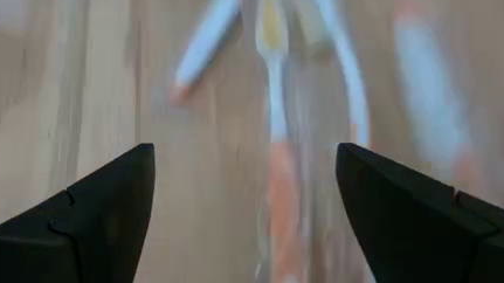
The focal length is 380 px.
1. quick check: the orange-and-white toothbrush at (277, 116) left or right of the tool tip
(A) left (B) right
B
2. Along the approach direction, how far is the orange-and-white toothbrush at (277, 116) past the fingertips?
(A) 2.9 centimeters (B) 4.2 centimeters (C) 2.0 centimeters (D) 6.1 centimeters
B
